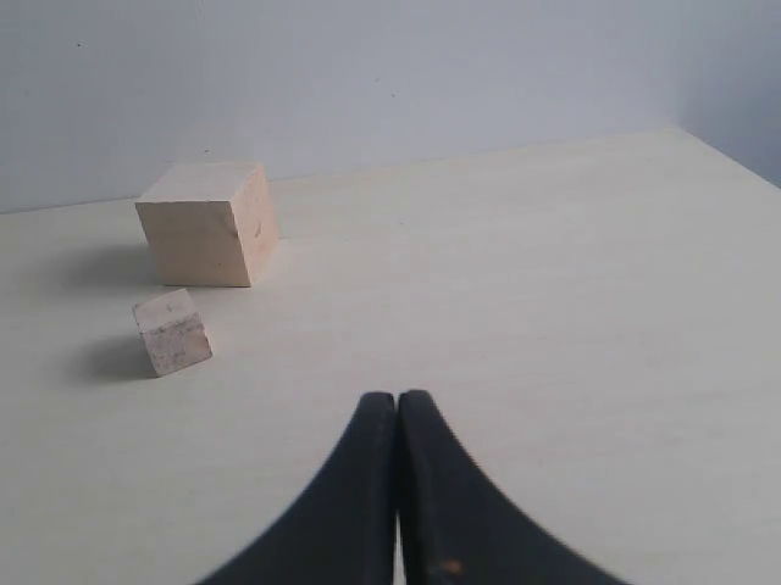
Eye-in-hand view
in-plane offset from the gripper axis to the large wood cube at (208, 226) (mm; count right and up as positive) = -134, -55
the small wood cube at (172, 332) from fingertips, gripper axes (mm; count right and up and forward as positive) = -138, -101, 253
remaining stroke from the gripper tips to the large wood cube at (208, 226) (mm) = 340
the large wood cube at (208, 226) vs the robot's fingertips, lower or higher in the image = higher
